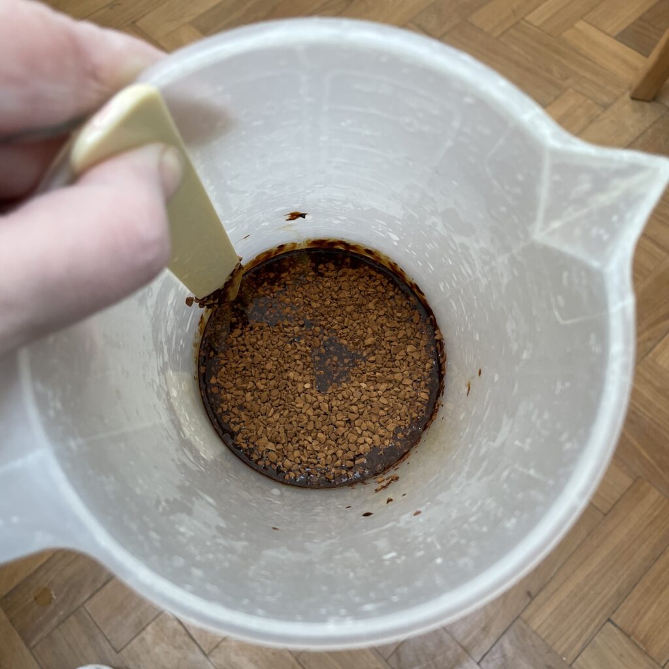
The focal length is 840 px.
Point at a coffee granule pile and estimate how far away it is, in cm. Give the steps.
Location: (321, 368)
Endpoints: (204, 398), (441, 336)
Apparent size = sqrt((441 - 204)^2 + (398 - 336)^2) = 245 px
True size ≈ 8.2 cm
Depth = focal length * true size / apparent size = 840 * 8.2 / 245 = 28.1 cm
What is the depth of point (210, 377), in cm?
28.0
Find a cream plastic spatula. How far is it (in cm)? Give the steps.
Location: (188, 202)
Endpoints: (110, 102), (234, 296)
Apparent size = sqrt((234 - 110)^2 + (296 - 102)^2) = 230 px
True size ≈ 5.7 cm
Depth = focal length * true size / apparent size = 840 * 5.7 / 230 = 20.8 cm
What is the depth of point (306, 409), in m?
0.274
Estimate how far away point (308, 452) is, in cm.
27.0
